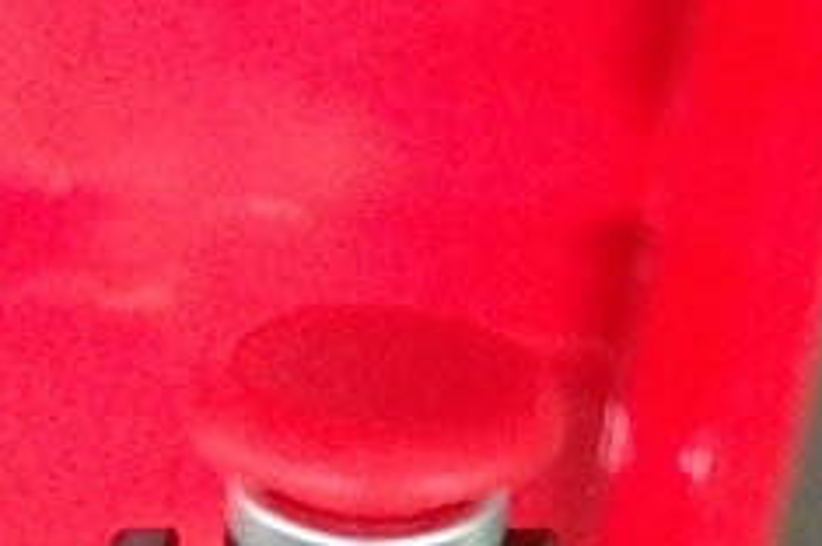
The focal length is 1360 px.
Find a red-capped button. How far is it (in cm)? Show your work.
Pixel: (369, 414)
Edge pixels: (201, 411), (561, 411)
Apparent span = 561 - 201 = 360 px
Actual span ~ 3.7 cm
Depth = focal length * actual span / apparent span = 1360 * 3.7 / 360 = 14.0 cm
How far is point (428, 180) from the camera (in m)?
0.24
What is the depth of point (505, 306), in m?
0.25
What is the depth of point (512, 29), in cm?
23.4
